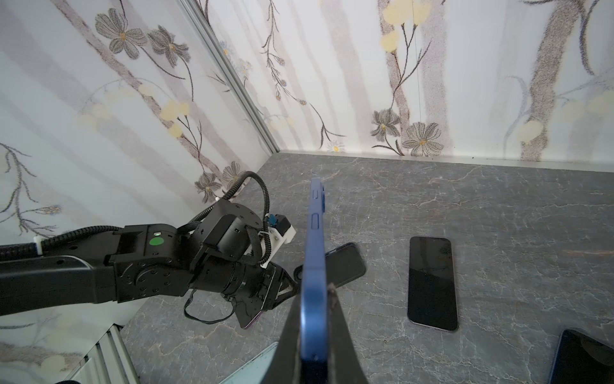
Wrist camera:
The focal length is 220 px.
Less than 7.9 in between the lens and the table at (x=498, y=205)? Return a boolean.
false
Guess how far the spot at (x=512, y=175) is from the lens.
44.6 cm
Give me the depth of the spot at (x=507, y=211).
40.4 cm
